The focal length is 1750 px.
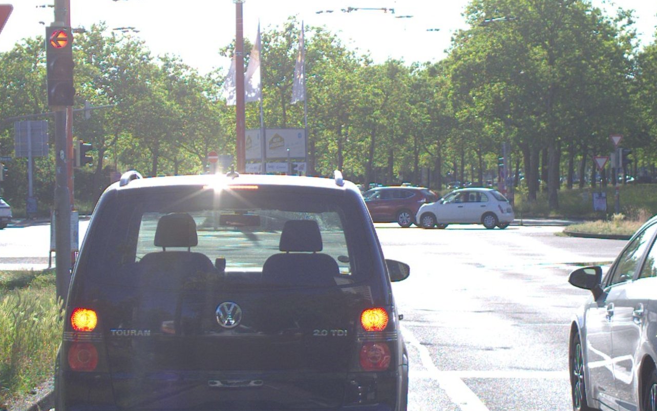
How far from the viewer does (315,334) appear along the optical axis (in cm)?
795

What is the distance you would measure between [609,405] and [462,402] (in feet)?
6.39

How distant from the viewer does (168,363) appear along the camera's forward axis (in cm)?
806

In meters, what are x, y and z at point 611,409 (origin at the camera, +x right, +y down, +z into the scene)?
(1.81, 1.29, 11.25)

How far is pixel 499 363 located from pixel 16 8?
5415 mm

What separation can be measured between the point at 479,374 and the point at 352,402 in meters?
7.29

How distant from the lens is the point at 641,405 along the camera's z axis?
10279 millimetres

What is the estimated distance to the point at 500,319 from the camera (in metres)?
22.2

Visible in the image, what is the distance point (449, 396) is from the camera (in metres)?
13.4

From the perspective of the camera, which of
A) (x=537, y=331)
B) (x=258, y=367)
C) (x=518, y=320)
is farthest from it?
(x=518, y=320)

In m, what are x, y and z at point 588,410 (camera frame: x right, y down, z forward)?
(1.75, 1.37, 11.88)

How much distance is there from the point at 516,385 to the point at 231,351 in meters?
6.58

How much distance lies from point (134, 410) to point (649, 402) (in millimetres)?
3014

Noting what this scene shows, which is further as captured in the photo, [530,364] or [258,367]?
[530,364]

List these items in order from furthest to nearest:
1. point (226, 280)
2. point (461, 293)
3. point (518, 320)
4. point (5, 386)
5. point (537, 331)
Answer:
1. point (461, 293)
2. point (518, 320)
3. point (537, 331)
4. point (5, 386)
5. point (226, 280)

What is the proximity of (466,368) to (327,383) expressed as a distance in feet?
25.4

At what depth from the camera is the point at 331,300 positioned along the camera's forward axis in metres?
8.03

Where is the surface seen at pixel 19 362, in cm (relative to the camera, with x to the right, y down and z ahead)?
(-234, 118, 1323)

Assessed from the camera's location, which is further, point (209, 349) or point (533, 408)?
point (533, 408)

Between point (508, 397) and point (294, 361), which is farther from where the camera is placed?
point (508, 397)

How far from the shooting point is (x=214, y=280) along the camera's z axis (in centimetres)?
981

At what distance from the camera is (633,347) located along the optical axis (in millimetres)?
10030

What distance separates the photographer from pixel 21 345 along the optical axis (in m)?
14.0
